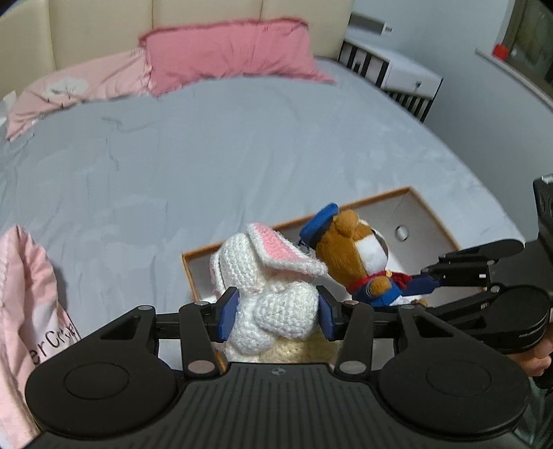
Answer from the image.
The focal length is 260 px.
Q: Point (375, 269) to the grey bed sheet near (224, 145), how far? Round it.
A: Around 44 cm
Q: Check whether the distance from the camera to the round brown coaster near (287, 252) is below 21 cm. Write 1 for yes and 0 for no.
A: Round brown coaster not found
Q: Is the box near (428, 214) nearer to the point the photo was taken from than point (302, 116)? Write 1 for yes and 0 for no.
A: 1
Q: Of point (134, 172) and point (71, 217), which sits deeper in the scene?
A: Point (134, 172)
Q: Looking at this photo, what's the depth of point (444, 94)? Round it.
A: Around 116 cm
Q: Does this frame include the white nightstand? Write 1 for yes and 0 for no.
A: 1
